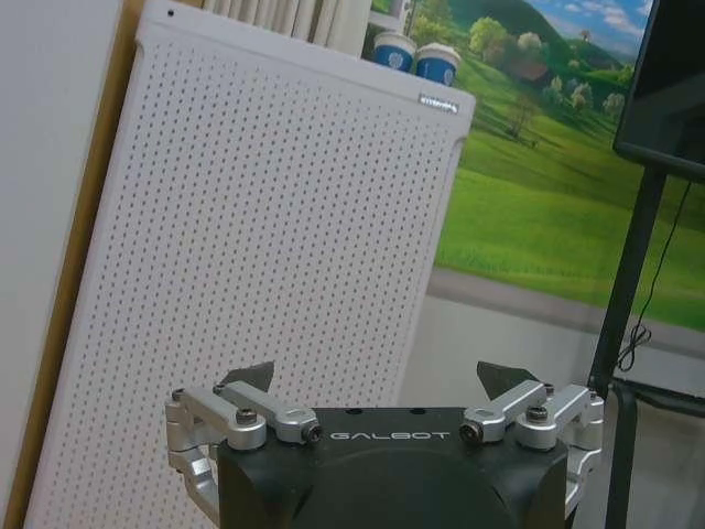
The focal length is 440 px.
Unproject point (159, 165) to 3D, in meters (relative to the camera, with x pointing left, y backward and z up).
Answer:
(0.302, -0.664, 0.160)

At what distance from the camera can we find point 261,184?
27.03 inches

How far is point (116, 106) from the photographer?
2.200 feet

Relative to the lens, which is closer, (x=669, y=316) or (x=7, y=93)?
(x=7, y=93)

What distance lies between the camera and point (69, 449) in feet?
2.214

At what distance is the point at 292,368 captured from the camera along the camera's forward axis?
0.711 m

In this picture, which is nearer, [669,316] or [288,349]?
[288,349]

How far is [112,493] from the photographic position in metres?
0.687

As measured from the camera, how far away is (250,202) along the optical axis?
0.686m

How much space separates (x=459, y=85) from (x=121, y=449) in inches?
45.26

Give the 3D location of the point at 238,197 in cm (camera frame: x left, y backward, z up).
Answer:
(18.3, -68.3, 11.3)

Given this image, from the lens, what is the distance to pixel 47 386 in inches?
26.49

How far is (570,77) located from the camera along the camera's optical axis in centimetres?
124.3

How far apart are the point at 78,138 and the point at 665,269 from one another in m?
1.533

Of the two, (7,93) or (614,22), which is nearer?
(7,93)

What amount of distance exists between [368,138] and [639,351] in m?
1.152

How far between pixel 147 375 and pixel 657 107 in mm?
1234

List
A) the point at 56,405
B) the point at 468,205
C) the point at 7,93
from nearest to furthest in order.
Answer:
the point at 7,93, the point at 56,405, the point at 468,205

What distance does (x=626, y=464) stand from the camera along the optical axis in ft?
3.394

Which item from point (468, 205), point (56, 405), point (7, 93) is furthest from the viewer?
point (468, 205)

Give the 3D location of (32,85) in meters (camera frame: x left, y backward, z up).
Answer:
(0.465, -0.619, 0.266)

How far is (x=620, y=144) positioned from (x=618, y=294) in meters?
0.407

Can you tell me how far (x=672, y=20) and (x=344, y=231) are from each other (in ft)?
3.185
